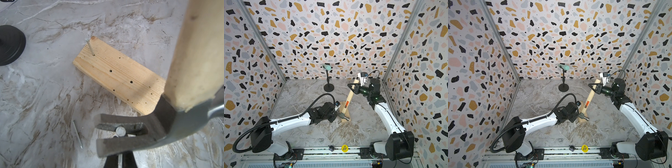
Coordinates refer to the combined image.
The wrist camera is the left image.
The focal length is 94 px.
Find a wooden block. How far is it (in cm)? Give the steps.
Position in the image: (119, 78)
Edge pixels: (109, 91), (131, 59)
Size in pixels = √((131 - 109)² + (91 - 59)²) = 39 px
True size ≈ 7.8 cm
Distance from the camera = focal length × true size / size in pixels = 94 × 7.8 / 39 = 18.8 cm
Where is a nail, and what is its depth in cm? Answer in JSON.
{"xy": [120, 131], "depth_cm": 7.3}
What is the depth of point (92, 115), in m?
0.21
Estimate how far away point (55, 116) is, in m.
0.22
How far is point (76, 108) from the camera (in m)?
0.22
